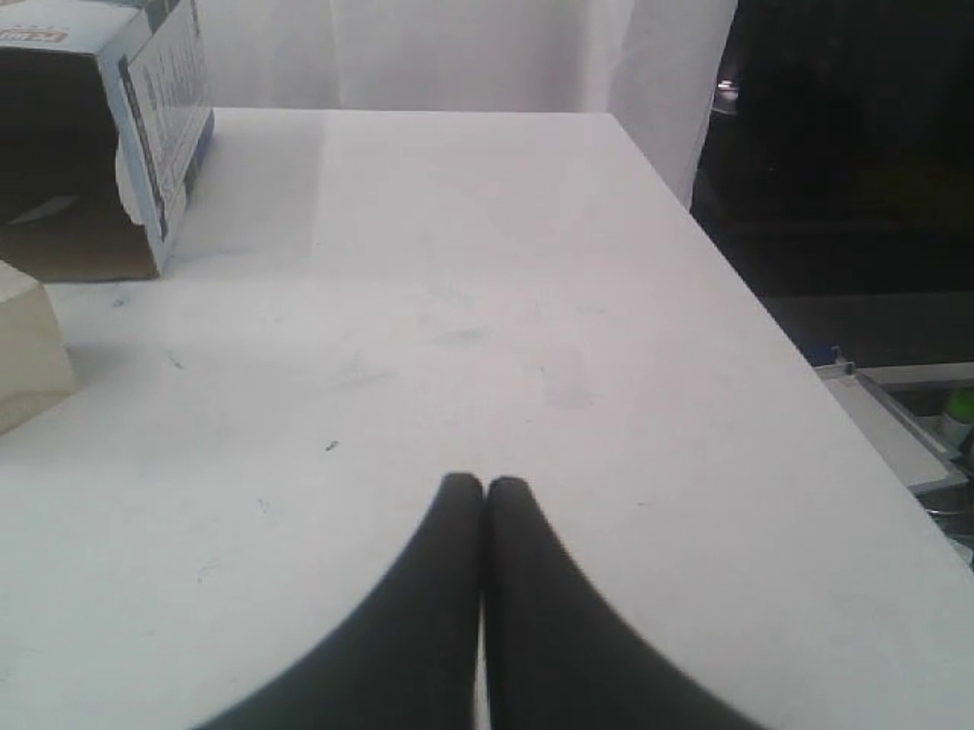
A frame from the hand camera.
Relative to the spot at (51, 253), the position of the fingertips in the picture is lower.
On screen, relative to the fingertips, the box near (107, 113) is higher.
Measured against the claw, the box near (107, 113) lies left.
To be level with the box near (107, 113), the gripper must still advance 0.316 m.
